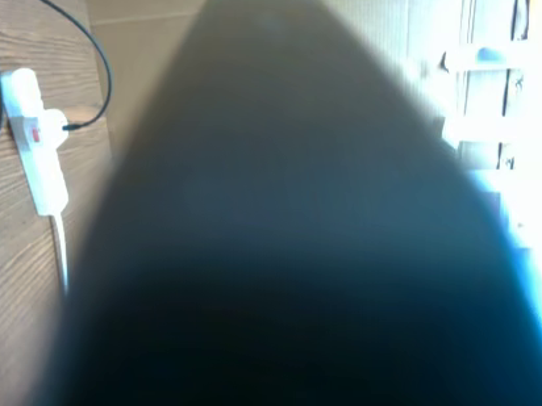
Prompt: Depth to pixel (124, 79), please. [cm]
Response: 88.6 cm

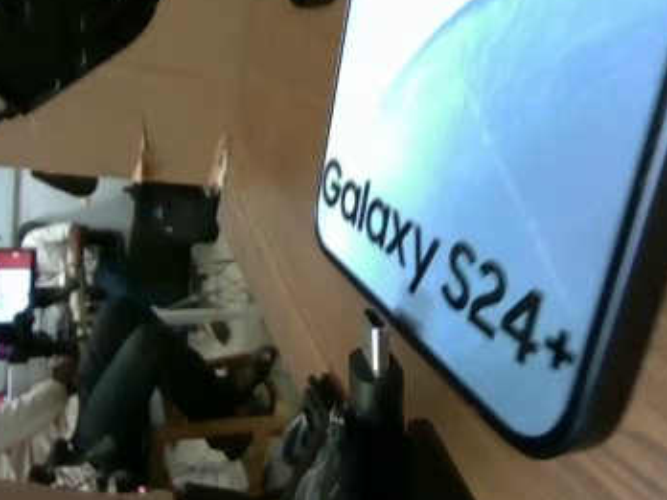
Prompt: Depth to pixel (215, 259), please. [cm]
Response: 329.2 cm

